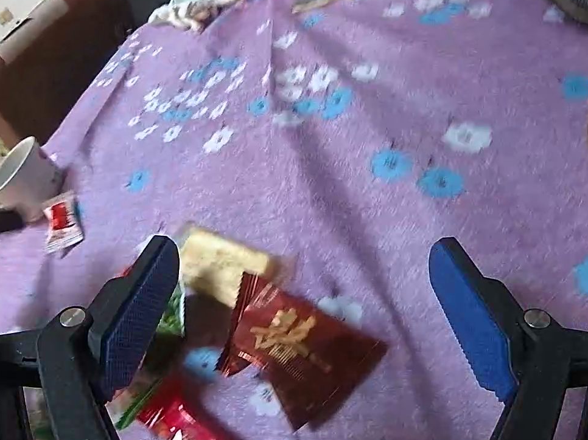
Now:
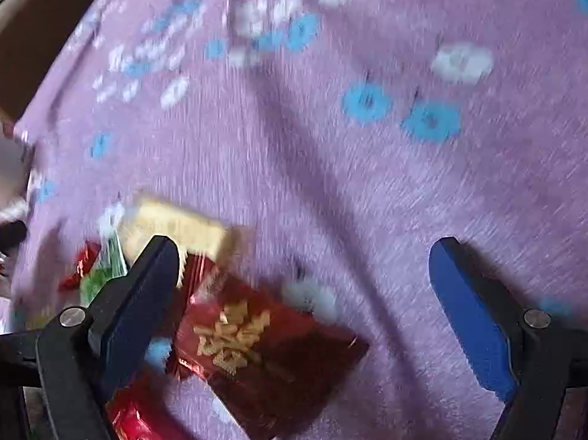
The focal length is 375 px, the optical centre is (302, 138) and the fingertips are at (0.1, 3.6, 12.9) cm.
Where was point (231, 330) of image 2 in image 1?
[282, 330]
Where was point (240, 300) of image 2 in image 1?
[289, 308]
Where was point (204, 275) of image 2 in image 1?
[257, 289]
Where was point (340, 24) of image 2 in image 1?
[370, 98]
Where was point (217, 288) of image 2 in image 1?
[268, 299]
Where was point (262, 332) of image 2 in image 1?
[309, 331]
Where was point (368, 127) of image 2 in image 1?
[390, 184]
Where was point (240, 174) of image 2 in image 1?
[282, 214]
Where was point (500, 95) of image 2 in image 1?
[495, 164]
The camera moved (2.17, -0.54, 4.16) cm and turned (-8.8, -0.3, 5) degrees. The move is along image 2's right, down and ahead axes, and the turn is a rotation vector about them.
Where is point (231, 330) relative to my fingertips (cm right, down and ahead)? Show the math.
Same point in image 1: (282, 330)
Lens distortion: too large to triangulate
Estimated depth ≈ 11.0 cm
Right of the camera ≈ -2.3 cm
Down from the camera ≈ 6.3 cm
From the fingertips = (right, down, depth) − fingertips = (-2.3, 6.3, 11.0) − (0.1, 3.6, 12.9) = (-2.4, 2.7, -1.9) cm
Would closing now pinch that exact spot? no
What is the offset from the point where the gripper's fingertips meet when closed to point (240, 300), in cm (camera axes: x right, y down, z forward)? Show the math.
Same point in image 1: (289, 308)
Lens distortion: too large to triangulate
Estimated depth ≈ 11.9 cm
Right of the camera ≈ -2.2 cm
Down from the camera ≈ 5.6 cm
From the fingertips = (right, down, depth) − fingertips = (-2.2, 5.6, 11.9) − (0.1, 3.6, 12.9) = (-2.3, 2.0, -1.0) cm
Would closing now pinch that exact spot? maybe
